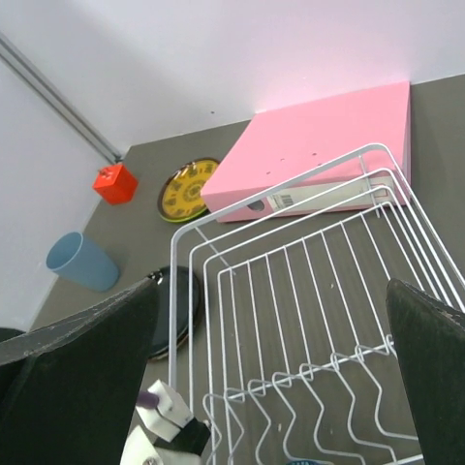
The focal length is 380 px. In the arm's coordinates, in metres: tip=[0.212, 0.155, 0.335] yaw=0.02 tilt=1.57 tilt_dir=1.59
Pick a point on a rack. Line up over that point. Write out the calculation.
Rack: at (292, 367)
Where the gripper would land: (400, 443)
Offset right in the picture ≈ -0.113 m
Offset up in the picture ≈ 0.093 m
Picture right, in the arm's axes = (cos(yaw), sin(yaw)) = (cos(0.02), sin(0.02)) = (1.000, 0.020)
Picture up, in the arm's axes = (-sin(yaw), cos(yaw)) = (-0.020, 1.000)
Move = offset right * picture right + offset up * picture up = -0.113 * (1.000, 0.020) + 0.093 * (-0.020, 1.000) = (-0.115, 0.091) m
Goal = tip + move = (0.212, 0.155) + (-0.115, 0.091) = (0.097, 0.246) m
Length of the move = sqrt((-0.115)^2 + 0.091^2) = 0.147 m
Lined up already (within 0.02 m)? 0.147 >= 0.02, so no
